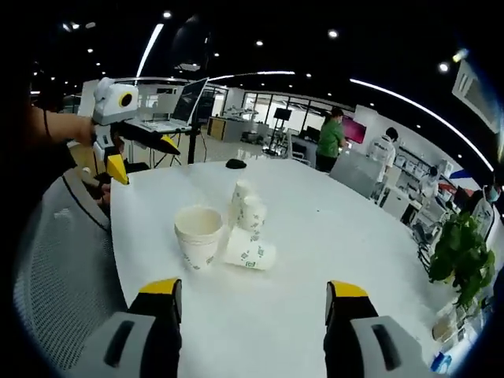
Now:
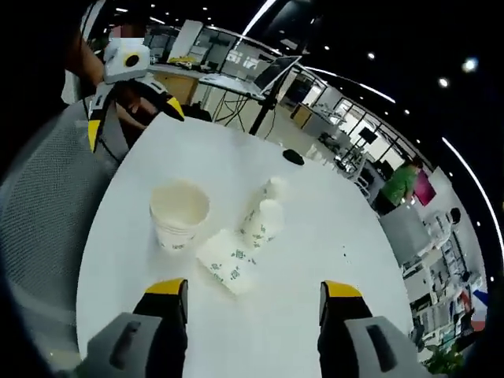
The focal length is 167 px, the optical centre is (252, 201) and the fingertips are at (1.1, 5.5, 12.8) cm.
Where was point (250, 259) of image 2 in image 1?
[262, 238]
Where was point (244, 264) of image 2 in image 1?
[262, 242]
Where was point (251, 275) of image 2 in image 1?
[270, 246]
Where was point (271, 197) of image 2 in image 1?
[245, 195]
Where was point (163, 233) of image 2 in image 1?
[198, 249]
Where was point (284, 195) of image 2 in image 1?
[253, 191]
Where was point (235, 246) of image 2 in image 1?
[248, 234]
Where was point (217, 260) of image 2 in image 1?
[244, 249]
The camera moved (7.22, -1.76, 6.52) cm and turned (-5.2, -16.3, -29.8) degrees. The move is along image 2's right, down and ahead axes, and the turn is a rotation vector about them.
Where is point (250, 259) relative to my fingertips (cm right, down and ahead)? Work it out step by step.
Same point in image 1: (262, 238)
Lens distortion: small
With the camera's turn undone = (262, 238) rotated by (5.2, 16.3, 29.8) degrees = (292, 237)
Disparity in x = 292 − 250 = 42 px
Pixels from centre = 292 − 252 = 40 px
Depth = (focal length × move right − pixels from centre × move ahead) ÷ disparity = (167 × 7.22 − 40 × 6.52) ÷ 42 = (1205.74 − 260.8) ÷ 42 = 944.94 ÷ 42 = 22.5 cm
Right of the camera ≈ -0.3 cm
Down from the camera ≈ 8.2 cm
Offset = (right, down, depth) − fingertips = (-0.3, 8.2, 22.5) − (1.1, 5.5, 12.8) = (-1.4, 2.7, 9.7) cm
Between the fingers? no
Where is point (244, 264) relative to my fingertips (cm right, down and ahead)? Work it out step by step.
Same point in image 1: (262, 242)
Lens distortion: small
With the camera's turn undone = (262, 242) rotated by (5.2, 16.3, 29.8) degrees = (290, 240)
Disparity in x = 290 − 244 = 46 px
Pixels from centre = 290 − 252 = 38 px
Depth = (focal length × move right − pixels from centre × move ahead) ÷ disparity = (167 × 7.22 − 38 × 6.52) ÷ 46 = (1205.74 − 247.76) ÷ 46 = 957.98 ÷ 46 = 20.8 cm
Right of the camera ≈ -1.0 cm
Down from the camera ≈ 8.3 cm
Offset = (right, down, depth) − fingertips = (-1.0, 8.3, 20.8) − (1.1, 5.5, 12.8) = (-2.1, 2.8, 8.0) cm
Between the fingers? no
